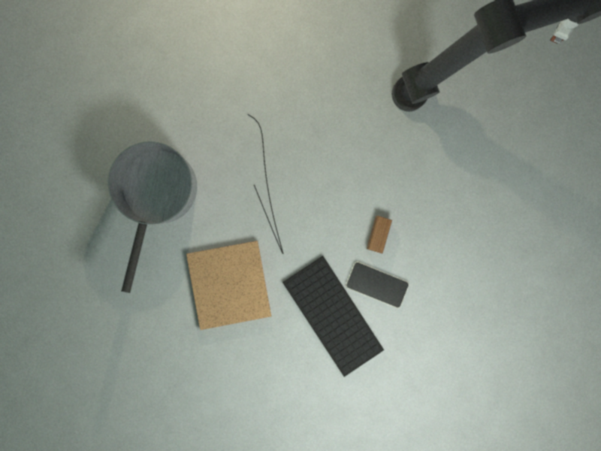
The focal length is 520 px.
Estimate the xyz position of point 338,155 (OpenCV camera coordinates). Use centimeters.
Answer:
(10.2, -18.8, 140.5)

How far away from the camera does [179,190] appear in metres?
1.376

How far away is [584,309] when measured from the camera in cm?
144.4

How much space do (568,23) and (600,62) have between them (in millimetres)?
330

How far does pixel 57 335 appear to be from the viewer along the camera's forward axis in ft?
4.460

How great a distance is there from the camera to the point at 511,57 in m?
1.435

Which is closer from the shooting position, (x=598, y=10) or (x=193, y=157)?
(x=598, y=10)

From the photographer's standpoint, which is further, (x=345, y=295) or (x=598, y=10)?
(x=345, y=295)

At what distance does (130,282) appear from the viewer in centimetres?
123.5

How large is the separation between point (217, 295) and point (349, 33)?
78.1 centimetres

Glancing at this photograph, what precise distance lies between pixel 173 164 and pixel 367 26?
63.8cm

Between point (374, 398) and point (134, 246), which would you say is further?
point (374, 398)

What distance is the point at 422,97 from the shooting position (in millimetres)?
1273

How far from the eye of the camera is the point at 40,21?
136.0 centimetres

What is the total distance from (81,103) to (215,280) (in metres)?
0.579

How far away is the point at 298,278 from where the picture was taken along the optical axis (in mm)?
1380

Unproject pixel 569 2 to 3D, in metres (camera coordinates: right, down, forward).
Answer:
(0.527, -0.437, 1.030)
